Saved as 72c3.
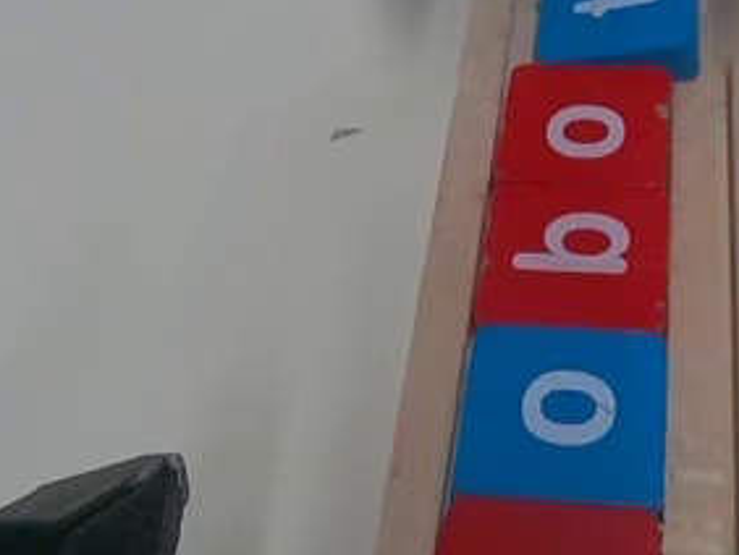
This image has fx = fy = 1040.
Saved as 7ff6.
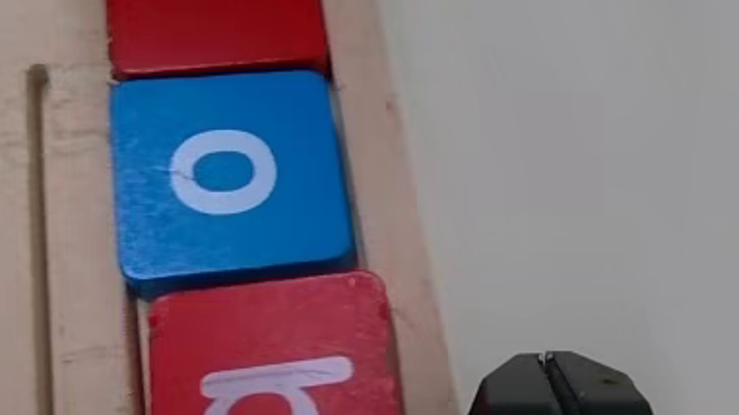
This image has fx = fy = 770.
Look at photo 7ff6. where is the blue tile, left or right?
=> Left
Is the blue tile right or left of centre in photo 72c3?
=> Right
